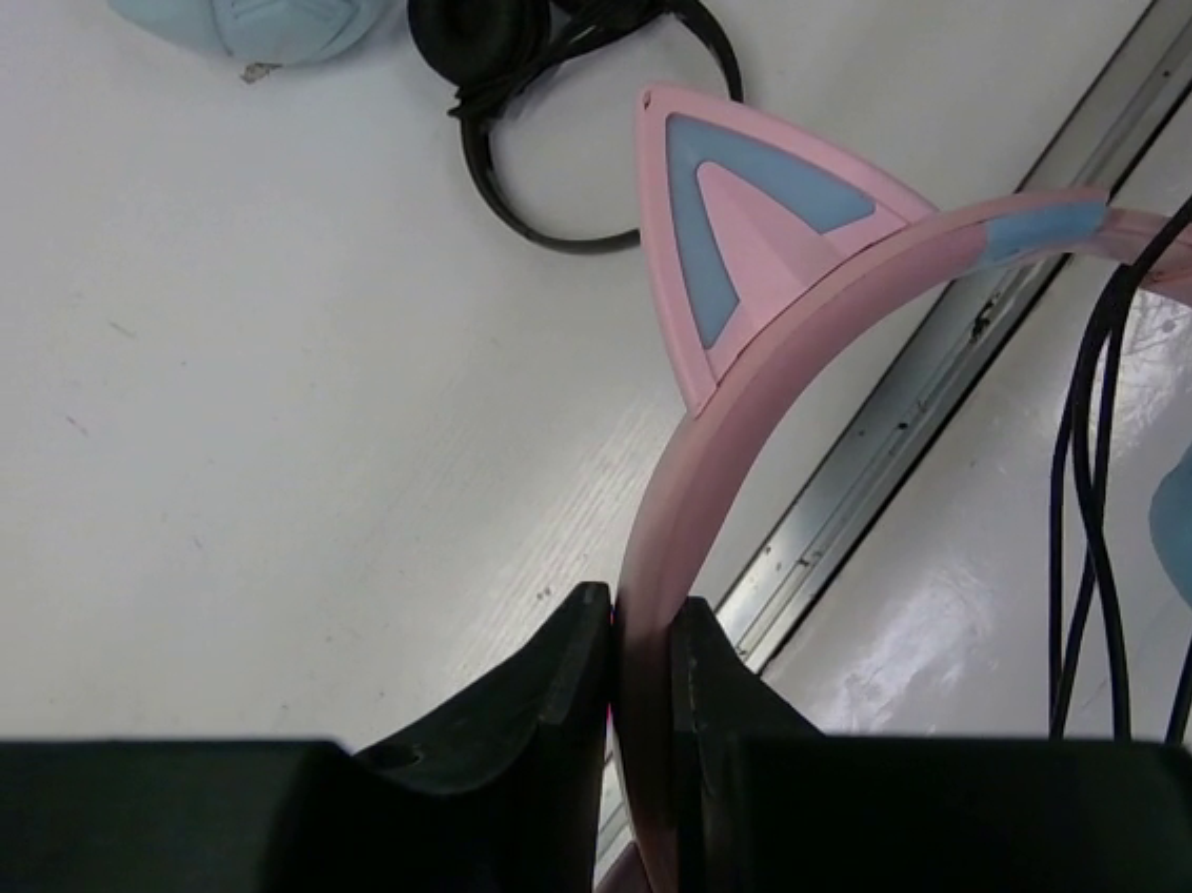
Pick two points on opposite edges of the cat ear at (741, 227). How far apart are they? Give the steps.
Actual size ≈ 3.8 cm
Edges: (640, 108), (800, 295)
Size in pixels = √((800 - 640)² + (295 - 108)²) = 246 px
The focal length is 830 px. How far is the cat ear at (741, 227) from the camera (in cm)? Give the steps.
Depth = focal length · actual size / size in pixels = 830 · 3.8 / 246 = 12.8 cm
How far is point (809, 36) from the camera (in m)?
0.433
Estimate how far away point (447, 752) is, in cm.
7.7
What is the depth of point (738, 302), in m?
0.130
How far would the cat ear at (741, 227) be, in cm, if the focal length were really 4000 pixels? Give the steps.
Depth = focal length · actual size / size in pixels = 4000 · 3.8 / 246 = 61.8 cm
